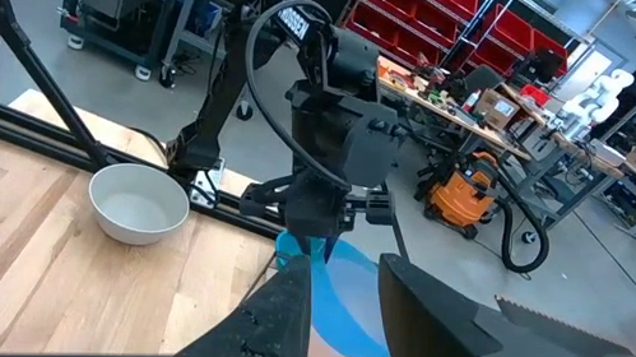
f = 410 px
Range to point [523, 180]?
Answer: Approx. 3.66 m.
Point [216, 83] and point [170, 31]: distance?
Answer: Approx. 2.56 m.
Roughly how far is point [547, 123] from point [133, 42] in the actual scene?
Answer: Approx. 3.27 m.
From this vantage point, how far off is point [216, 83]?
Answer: Approx. 0.67 m.
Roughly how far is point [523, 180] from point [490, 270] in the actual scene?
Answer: Approx. 0.98 m.
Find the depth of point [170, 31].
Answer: Approx. 2.91 m.
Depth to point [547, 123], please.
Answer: Approx. 3.46 m.
